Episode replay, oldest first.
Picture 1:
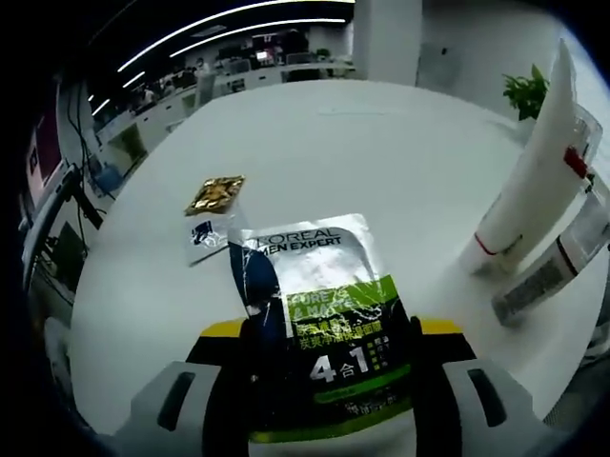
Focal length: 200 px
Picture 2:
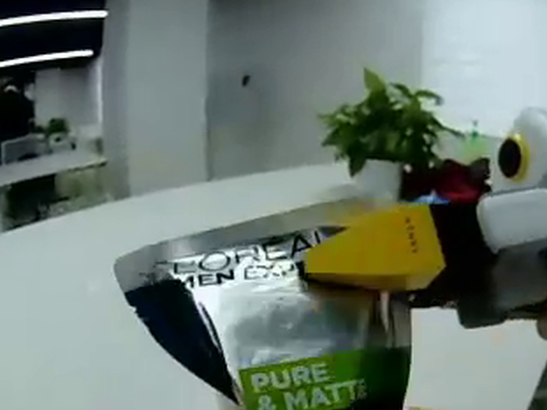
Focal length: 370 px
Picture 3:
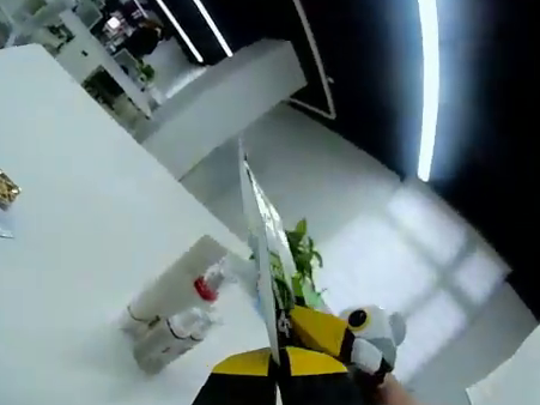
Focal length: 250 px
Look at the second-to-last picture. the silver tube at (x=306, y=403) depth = 10.3 centimeters
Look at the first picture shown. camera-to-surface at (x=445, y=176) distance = 22.4 centimeters
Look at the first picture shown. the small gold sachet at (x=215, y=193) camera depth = 20.7 centimeters
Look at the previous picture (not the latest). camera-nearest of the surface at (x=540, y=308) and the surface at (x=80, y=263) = the surface at (x=540, y=308)
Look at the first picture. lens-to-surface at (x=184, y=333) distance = 11.1 centimeters
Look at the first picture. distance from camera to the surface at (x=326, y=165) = 23.4 centimeters
